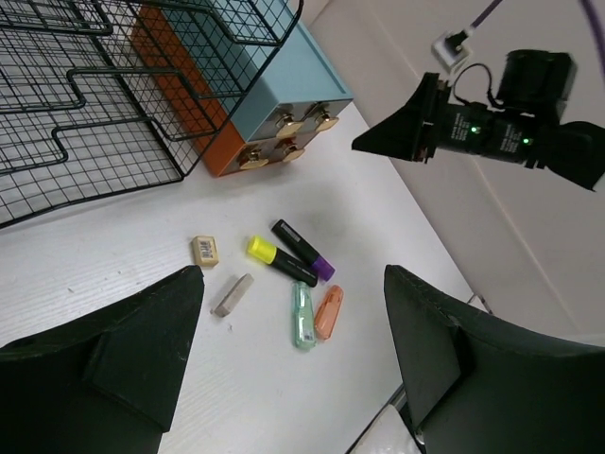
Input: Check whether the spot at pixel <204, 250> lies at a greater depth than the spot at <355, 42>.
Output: no
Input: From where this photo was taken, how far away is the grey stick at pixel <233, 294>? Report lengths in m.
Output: 0.393m
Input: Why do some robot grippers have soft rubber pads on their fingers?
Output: The pads add grip and help avoid damaging the things being held.
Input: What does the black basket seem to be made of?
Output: It seems to be made of metal wire.
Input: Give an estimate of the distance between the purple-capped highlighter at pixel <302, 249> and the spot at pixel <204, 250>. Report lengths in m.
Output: 0.144m
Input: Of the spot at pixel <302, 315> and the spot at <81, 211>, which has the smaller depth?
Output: the spot at <81, 211>
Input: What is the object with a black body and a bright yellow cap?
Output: It looks like a highlighter pen.
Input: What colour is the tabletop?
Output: White
